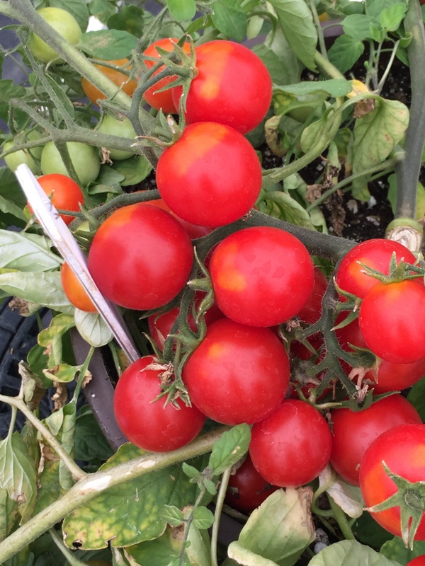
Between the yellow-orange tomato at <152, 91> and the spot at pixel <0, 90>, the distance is 4.6in.
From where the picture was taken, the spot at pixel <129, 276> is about 12.4in away.
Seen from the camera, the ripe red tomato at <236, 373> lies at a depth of 12.6in.
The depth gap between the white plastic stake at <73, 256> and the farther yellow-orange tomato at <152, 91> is 2.7in.
